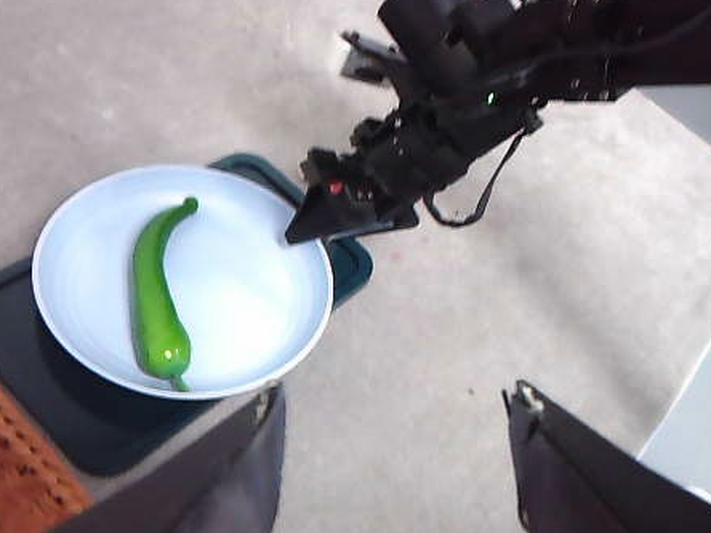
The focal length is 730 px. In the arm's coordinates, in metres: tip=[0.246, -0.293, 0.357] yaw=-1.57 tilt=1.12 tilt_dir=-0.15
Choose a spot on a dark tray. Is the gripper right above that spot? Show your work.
Dark tray: pixel (10, 346)
Going straight down, the gripper lands: below the image
Offset right in the image ≈ -0.160 m
Offset up in the image ≈ 0.204 m
Image right, in the arm's axes = (cos(yaw), sin(yaw)) = (cos(-1.57), sin(-1.57)) = (0.001, -1.000)
Image up, in the arm's axes = (-sin(yaw), cos(yaw)) = (1.000, 0.001)
Move = offset right * image right + offset up * image up = -0.160 * (0.001, -1.000) + 0.204 * (1.000, 0.001) = (0.204, 0.160) m
Goal = tip + move = (0.246, -0.293) + (0.204, 0.160) = (0.450, -0.133) m
Length of the move = sqrt(0.204^2 + 0.160^2) = 0.259 m
Lined up (within 0.02 m)? 0.259 >= 0.02, so no
